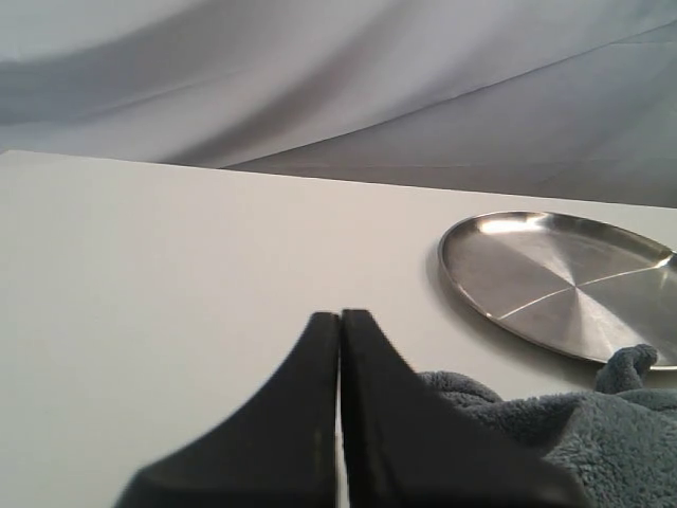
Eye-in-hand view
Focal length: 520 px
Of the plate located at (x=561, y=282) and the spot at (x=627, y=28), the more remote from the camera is the spot at (x=627, y=28).
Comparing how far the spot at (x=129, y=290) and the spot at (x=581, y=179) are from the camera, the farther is the spot at (x=581, y=179).
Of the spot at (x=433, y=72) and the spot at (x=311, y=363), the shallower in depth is the spot at (x=311, y=363).
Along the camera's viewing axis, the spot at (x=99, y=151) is 1111 mm out.
